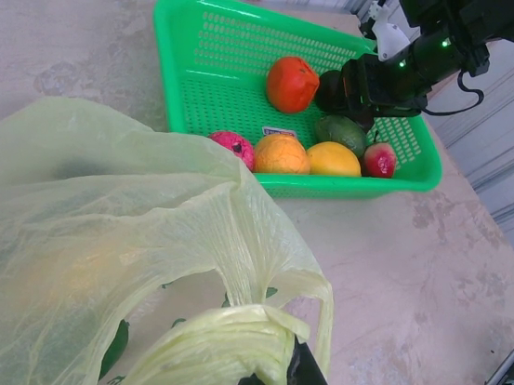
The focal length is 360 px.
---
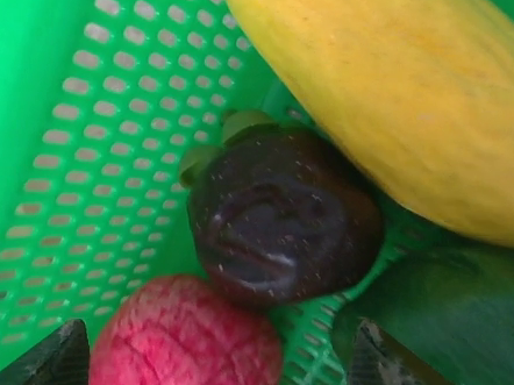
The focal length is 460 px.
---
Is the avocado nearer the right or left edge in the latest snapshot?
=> right
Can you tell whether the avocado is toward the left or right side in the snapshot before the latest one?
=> right
